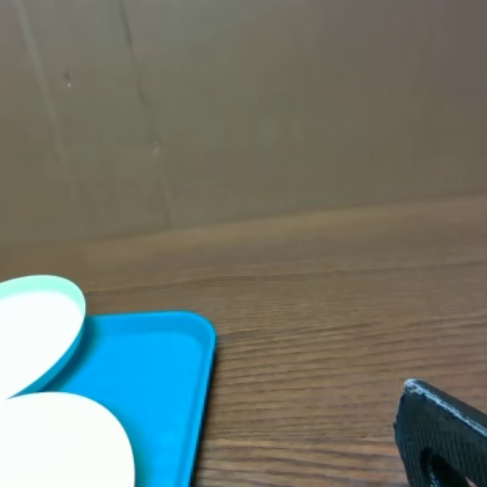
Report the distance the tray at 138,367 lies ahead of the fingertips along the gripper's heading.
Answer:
about 23.0 cm
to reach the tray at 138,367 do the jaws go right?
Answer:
no
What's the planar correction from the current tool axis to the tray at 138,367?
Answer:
left by 4.1 cm; down by 18.6 cm
